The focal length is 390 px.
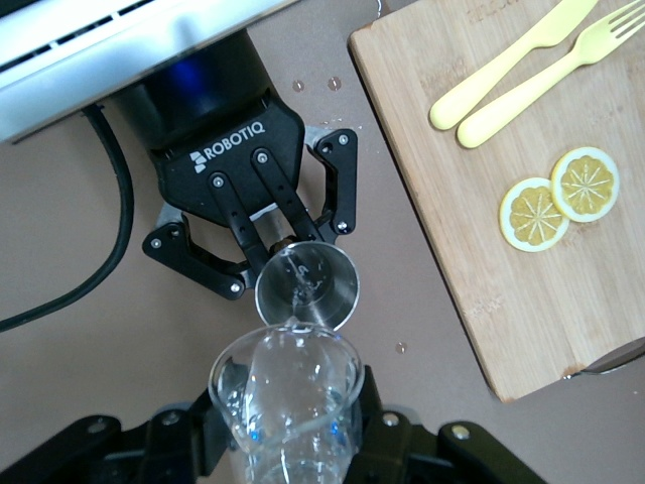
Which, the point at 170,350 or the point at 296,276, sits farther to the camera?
the point at 170,350

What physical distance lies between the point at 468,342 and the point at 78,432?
30.9 cm

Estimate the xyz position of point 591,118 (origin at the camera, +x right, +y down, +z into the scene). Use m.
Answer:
(0.206, -0.097, 0.299)

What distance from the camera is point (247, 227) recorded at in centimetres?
17.8

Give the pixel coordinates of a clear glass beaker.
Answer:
(287, 387)

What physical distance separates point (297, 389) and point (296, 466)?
0.03m

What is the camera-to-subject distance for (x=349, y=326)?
1.097 ft

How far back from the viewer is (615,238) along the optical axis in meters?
0.32

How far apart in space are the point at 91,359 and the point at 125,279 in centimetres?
7.7

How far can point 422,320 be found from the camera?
1.107 feet

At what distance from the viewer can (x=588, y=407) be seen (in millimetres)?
362

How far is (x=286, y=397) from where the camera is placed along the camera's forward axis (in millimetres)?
145

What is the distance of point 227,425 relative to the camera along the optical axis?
0.417ft

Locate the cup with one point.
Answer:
[307, 285]

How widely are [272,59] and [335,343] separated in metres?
0.23

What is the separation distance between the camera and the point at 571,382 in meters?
0.36

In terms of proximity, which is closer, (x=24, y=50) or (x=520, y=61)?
(x=24, y=50)

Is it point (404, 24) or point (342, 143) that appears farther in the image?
point (404, 24)

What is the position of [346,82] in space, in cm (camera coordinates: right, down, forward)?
(1.6, -12.5, 30.1)
